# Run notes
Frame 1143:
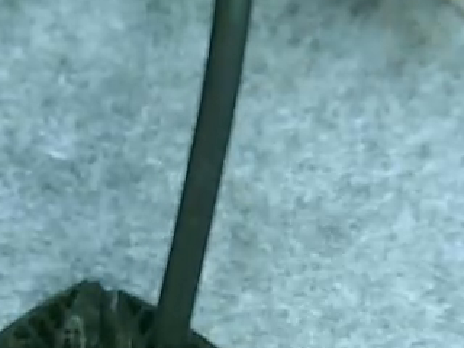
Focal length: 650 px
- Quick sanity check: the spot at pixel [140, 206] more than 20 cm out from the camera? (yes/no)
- no
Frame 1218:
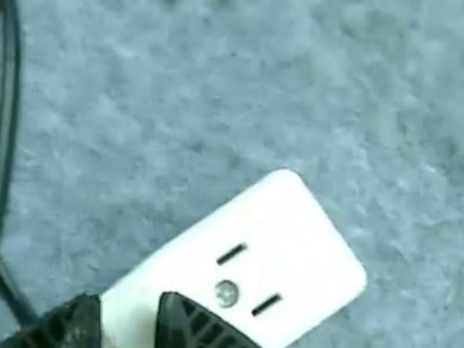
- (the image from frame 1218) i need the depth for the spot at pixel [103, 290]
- 14.2 cm
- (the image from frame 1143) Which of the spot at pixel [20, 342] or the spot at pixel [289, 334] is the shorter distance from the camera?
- the spot at pixel [20, 342]
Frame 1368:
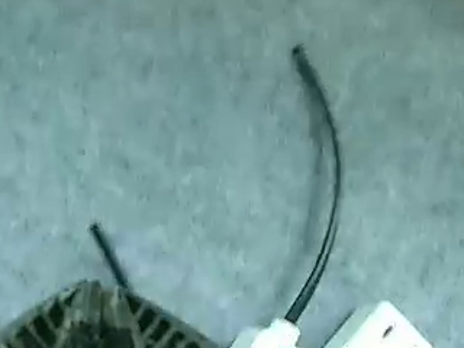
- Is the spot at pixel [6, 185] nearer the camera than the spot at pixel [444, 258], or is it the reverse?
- the spot at pixel [6, 185]
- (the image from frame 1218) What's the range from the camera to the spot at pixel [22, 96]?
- 14.5 cm
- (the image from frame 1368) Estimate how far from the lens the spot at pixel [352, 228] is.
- 31.0 cm
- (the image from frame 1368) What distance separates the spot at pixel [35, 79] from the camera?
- 28.1 cm
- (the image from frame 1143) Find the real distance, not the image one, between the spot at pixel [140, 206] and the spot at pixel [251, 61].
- 3.0 cm
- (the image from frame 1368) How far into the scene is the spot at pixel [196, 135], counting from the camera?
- 29.9 cm
